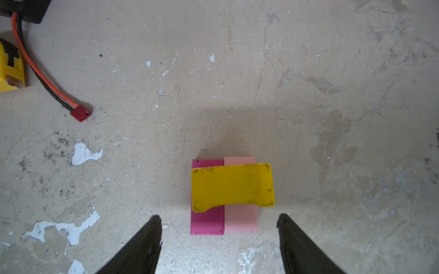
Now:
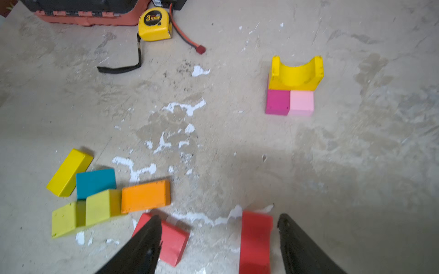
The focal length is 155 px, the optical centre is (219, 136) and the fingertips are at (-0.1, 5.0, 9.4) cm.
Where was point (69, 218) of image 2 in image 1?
out of view
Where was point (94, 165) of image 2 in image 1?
out of view
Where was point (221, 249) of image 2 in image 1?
out of view
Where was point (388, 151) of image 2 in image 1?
[350, 267]
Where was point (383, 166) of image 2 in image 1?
out of view
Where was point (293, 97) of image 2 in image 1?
[228, 213]
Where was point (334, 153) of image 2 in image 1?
out of view
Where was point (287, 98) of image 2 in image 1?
[220, 214]
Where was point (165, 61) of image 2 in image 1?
[21, 137]
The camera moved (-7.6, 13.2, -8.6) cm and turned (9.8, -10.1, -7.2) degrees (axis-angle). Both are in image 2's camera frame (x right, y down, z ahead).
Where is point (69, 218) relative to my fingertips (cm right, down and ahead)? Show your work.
In image 1: out of view, so can't triangulate
Depth ~ 17.7 cm
Right of the camera ~ -17.2 cm
Down from the camera ~ 8.8 cm
Offset = (right, down, depth) - fingertips = (-17.2, 8.8, 17.7) - (-0.1, 5.0, 9.4) = (-17.1, 3.8, 8.3) cm
If I closed now, would that point be between the fingertips? no
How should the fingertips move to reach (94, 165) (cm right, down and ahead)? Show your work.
In image 1: out of view, so can't triangulate
Depth ~ 22.8 cm
Right of the camera ~ -18.4 cm
Down from the camera ~ 4.0 cm
Offset = (right, down, depth) - fingertips = (-18.4, 4.0, 22.8) - (-0.1, 5.0, 9.4) = (-18.3, -1.0, 13.4) cm
If I closed now, would that point be between the fingertips? no
